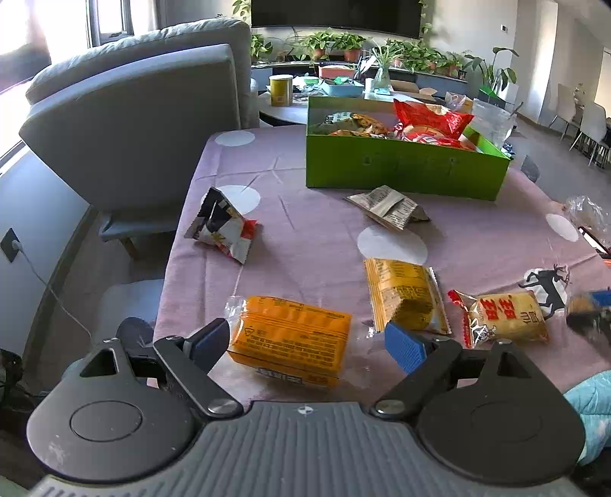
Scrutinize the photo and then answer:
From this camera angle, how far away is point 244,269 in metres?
0.248

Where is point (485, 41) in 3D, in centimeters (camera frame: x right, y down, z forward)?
(202.8, -242.5, 203.9)

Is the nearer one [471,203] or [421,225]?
[421,225]

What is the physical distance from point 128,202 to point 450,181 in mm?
862

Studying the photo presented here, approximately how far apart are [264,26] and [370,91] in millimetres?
1522

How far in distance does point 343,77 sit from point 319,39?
1.280 metres

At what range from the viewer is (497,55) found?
2.101 metres

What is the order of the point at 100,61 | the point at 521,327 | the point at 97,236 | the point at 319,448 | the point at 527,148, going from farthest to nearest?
the point at 527,148 → the point at 97,236 → the point at 100,61 → the point at 521,327 → the point at 319,448

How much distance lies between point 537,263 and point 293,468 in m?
0.351

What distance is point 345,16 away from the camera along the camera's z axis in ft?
6.106

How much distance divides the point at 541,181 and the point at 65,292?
3123mm

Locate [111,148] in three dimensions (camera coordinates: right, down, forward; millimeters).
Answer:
(-465, -258, 533)

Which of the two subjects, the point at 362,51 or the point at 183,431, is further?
the point at 362,51

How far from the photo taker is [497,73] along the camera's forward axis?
6.879ft

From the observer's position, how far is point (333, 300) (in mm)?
227

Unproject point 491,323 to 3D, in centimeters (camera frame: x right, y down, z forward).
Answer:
(14.0, 5.0, 17.9)

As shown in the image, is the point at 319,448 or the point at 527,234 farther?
the point at 527,234

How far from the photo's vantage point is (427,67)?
2103 mm

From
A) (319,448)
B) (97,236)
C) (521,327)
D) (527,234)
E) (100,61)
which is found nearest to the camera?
(319,448)

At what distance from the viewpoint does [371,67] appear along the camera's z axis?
121.6 cm

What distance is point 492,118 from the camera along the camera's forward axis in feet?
1.306

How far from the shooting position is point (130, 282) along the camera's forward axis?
871mm

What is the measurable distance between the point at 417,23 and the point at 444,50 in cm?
42.9
